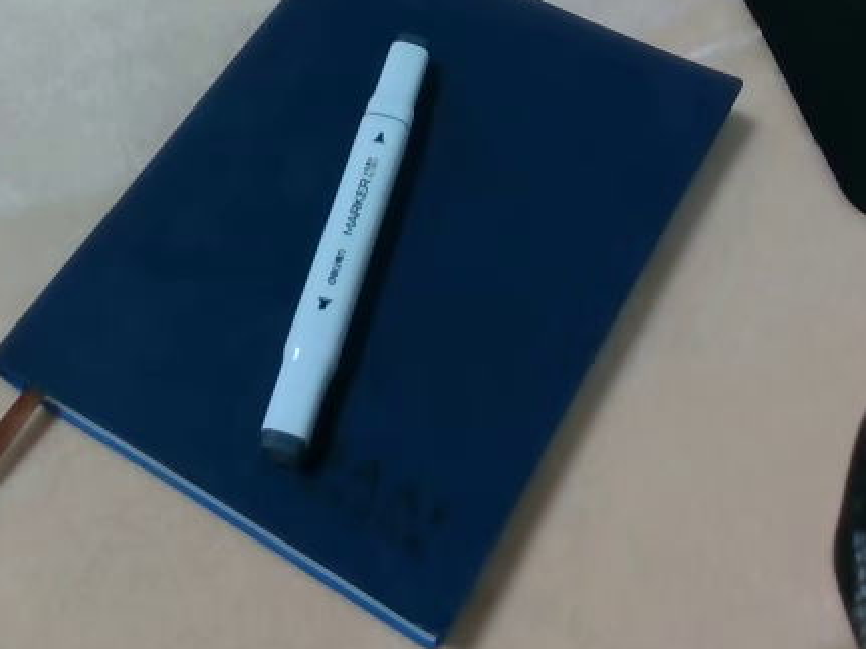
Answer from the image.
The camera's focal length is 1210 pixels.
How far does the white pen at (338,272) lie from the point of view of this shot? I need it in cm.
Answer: 35.7 centimeters
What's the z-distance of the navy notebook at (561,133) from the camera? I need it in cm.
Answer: 39.8 centimeters
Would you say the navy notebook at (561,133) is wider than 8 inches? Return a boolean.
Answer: false
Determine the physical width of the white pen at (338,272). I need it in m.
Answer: 0.015 meters
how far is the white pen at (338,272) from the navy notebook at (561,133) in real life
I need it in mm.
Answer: 95 millimeters
